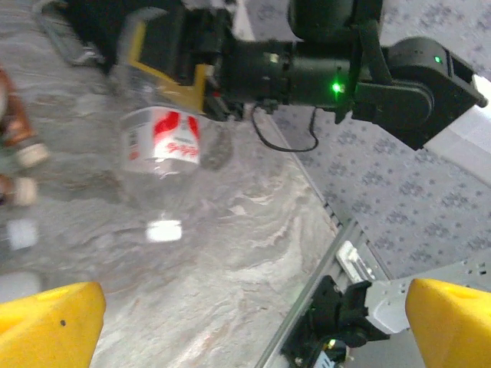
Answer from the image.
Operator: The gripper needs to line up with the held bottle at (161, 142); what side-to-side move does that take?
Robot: Roughly 0.083 m left.
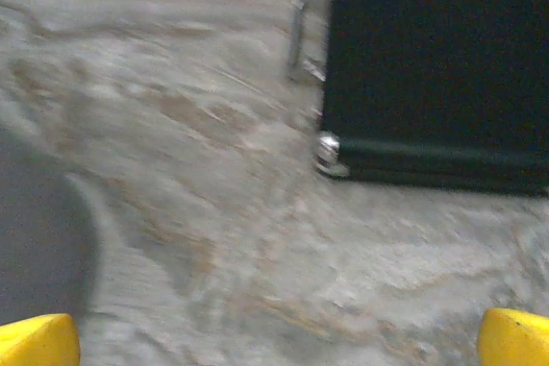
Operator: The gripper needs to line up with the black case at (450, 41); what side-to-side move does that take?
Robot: Roughly 0.141 m right.
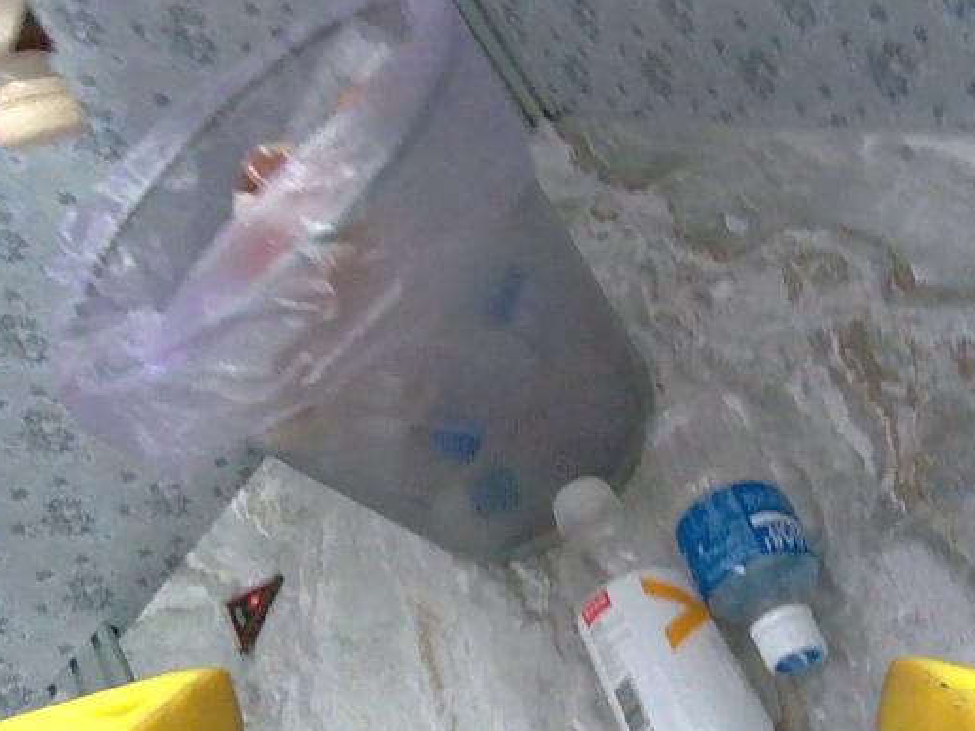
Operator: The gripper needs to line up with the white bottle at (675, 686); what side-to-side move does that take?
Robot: Roughly 0.056 m right.
